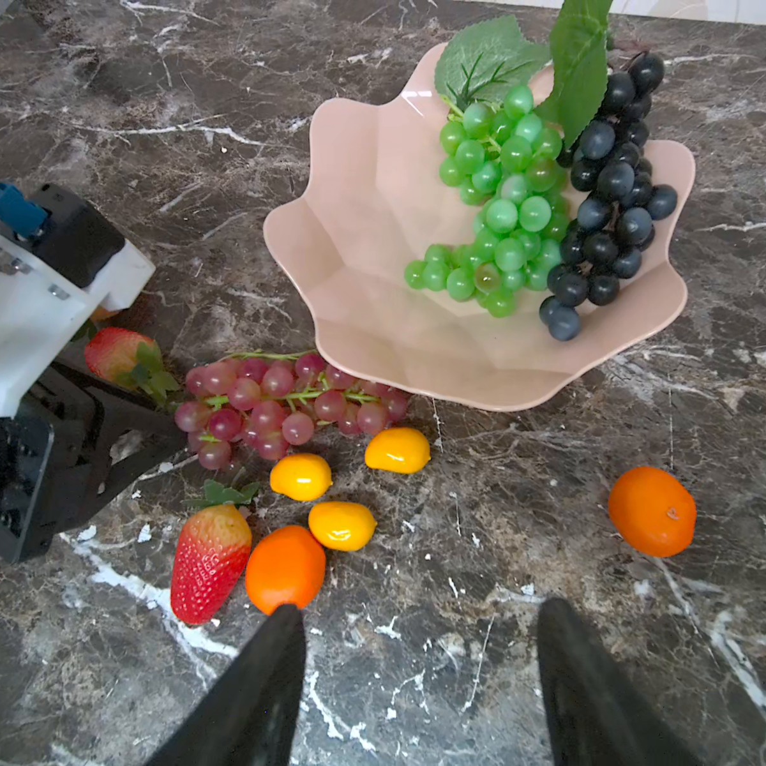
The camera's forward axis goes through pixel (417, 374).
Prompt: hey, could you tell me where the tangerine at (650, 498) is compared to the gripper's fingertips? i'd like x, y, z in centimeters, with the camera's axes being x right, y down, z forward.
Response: (12.0, 0.8, 13.0)

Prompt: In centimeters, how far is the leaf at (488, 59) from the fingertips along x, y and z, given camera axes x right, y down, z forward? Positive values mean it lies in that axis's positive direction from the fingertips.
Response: (4.3, -23.7, 17.4)

